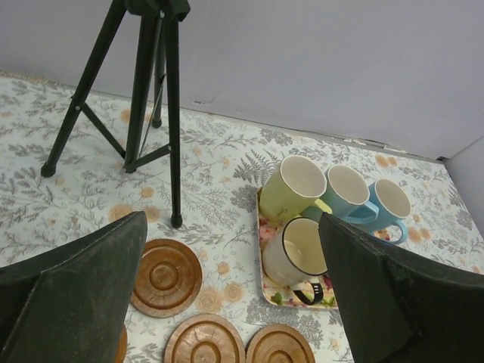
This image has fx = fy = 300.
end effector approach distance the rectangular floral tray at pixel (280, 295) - 8 cm
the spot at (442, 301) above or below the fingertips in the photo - below
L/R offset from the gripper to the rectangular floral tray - right: 7 cm
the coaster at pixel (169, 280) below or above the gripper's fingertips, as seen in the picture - below
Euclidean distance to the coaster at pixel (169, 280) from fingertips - 31 cm
